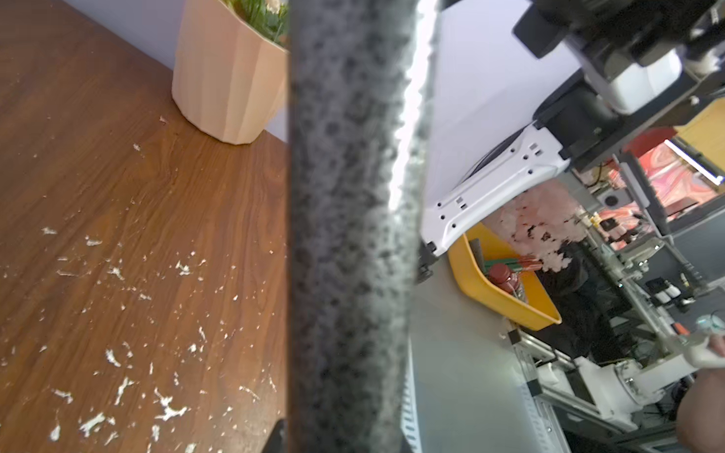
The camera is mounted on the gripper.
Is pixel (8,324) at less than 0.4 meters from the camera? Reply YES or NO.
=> YES
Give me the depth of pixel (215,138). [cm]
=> 53 centimeters
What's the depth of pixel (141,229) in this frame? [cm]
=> 35 centimeters
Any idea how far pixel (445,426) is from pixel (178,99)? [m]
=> 0.62 meters
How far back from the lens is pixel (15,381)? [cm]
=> 22 centimeters
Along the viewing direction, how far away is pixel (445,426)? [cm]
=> 51 centimeters
